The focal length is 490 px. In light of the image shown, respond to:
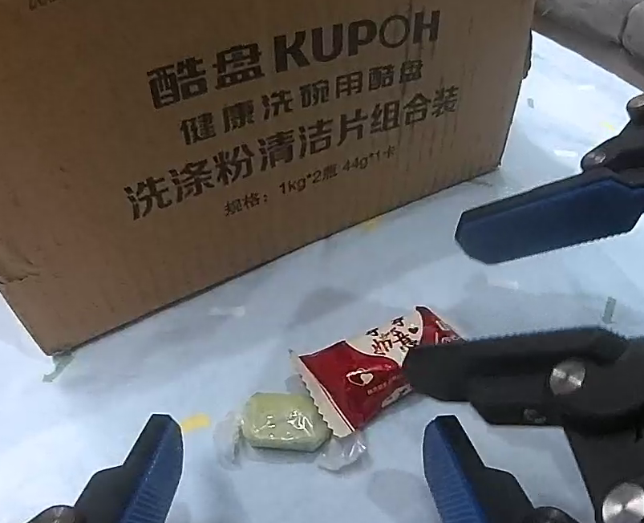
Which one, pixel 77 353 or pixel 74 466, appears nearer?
pixel 74 466

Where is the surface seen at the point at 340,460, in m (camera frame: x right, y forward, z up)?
(0.006, 0.143, -0.061)

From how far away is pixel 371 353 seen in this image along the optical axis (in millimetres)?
152

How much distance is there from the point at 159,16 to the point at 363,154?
0.096 m

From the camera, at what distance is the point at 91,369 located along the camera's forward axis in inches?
6.59

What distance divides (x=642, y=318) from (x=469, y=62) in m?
0.130

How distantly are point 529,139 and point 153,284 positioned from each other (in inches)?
8.76

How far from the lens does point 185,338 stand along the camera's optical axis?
0.579 ft

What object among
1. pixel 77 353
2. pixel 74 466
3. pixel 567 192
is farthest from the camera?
pixel 77 353

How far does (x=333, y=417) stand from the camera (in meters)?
0.142

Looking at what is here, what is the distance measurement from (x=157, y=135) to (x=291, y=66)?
0.046m

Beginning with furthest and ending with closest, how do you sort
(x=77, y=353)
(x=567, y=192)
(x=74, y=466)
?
(x=77, y=353), (x=74, y=466), (x=567, y=192)

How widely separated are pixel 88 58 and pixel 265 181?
77 millimetres

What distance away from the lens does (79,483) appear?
0.137 meters

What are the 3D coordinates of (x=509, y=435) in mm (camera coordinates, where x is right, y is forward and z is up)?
(63, 148, -57)

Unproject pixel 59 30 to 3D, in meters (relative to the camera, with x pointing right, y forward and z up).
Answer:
(-0.064, 0.101, 0.059)

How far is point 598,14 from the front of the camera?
2.431 ft

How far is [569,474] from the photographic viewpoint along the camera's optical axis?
137mm

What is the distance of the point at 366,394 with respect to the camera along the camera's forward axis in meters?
0.147

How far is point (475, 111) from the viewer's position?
203mm

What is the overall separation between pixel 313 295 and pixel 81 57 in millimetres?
120

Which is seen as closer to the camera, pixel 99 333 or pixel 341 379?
pixel 341 379
